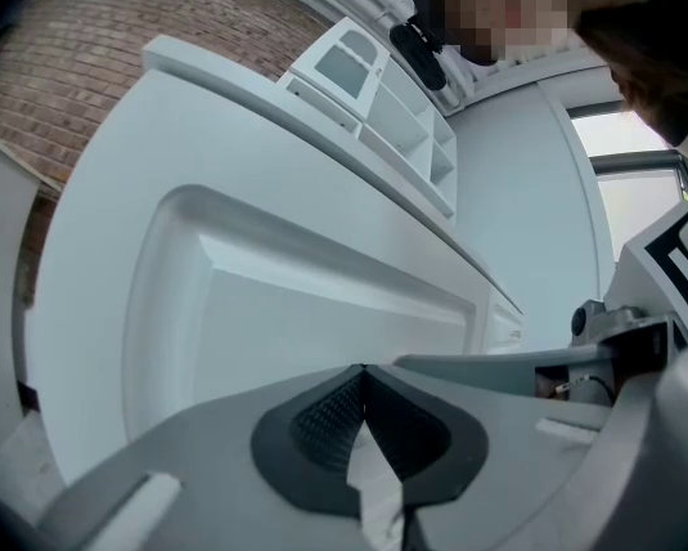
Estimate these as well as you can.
If you measured from the camera, would the spot at 202,353 or the spot at 380,258 be closer?
The spot at 202,353.
What's the z-distance of the spot at 226,220 from the camera? [mm]
91 millimetres.
How far is the spot at 269,259 from me, looking through this camera? [mm]
103 millimetres.
Under 40 millimetres from the camera, the spot at 287,363? Reply YES or NO.
NO.
How far is the spot at 287,363 located from the spot at 328,142? [mm]
133 millimetres.
What's the range from the camera to the spot at 255,222? [mm]
97 millimetres.
